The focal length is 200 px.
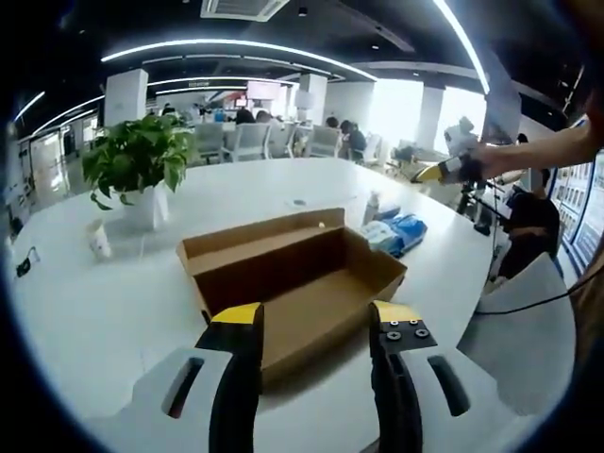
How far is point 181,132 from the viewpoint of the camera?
421mm

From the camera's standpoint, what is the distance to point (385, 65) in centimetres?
382.4

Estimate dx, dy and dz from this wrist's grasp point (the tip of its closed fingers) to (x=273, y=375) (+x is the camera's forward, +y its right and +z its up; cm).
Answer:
(4.9, -4.0, -12.5)

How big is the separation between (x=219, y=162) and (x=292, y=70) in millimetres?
4998

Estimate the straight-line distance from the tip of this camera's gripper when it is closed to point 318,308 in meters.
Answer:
0.212

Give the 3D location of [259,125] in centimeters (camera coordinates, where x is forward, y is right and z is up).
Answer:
(205.9, -59.0, 108.4)

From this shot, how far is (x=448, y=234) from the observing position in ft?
1.981

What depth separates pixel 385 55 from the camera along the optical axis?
135.99 inches

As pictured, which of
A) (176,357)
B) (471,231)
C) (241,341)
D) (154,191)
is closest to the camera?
(176,357)

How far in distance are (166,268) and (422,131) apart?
547.0 cm

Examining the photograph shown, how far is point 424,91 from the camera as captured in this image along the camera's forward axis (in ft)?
12.365

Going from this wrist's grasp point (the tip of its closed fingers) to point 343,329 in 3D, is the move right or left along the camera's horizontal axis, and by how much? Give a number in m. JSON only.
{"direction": "right", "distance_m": 0.043}

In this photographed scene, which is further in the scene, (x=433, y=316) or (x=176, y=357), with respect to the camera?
(x=433, y=316)

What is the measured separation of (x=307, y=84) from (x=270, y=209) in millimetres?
6318

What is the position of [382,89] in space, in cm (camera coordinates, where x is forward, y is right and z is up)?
(459.0, 206.9, 375.0)

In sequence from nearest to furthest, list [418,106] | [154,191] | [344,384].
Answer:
[344,384], [154,191], [418,106]

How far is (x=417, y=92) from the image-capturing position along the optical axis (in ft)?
12.806

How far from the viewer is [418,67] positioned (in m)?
3.250

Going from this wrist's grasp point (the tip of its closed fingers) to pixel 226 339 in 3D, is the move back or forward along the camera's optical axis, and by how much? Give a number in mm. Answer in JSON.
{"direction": "back", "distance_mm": 52}

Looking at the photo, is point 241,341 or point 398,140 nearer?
point 241,341

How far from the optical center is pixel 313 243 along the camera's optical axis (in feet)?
1.157

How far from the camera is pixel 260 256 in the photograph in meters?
0.290

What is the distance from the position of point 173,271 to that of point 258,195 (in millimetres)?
407

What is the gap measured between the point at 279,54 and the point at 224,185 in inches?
206.22

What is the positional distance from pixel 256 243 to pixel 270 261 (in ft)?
0.435

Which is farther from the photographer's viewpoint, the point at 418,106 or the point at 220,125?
the point at 418,106

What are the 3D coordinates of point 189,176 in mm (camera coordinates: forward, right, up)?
(781, -555, 196)
